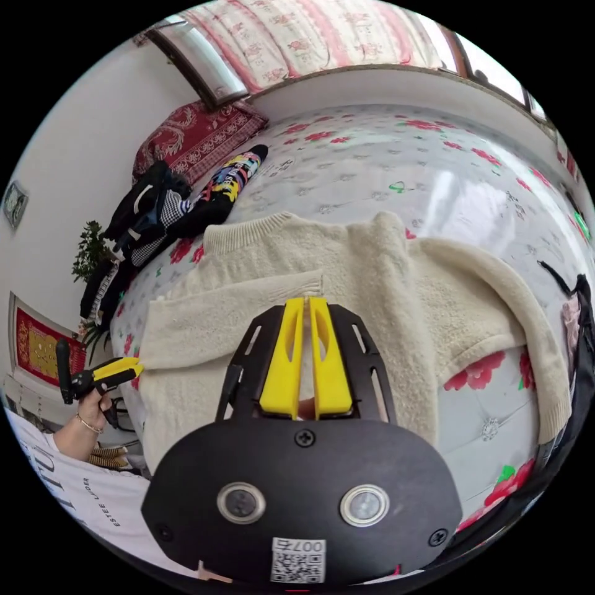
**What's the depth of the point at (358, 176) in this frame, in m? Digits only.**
0.381

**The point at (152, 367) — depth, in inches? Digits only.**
12.0

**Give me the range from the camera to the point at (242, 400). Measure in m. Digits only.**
0.060

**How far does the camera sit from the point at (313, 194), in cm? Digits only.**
40.2

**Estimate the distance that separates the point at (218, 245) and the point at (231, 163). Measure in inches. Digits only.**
18.8

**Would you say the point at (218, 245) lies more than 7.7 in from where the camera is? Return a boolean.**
True

